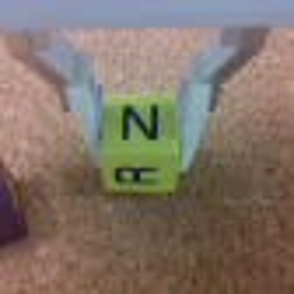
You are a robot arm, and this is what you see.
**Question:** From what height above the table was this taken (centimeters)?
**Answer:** Approx. 17.2 centimeters

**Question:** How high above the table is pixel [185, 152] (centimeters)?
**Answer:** Approx. 2.2 centimeters

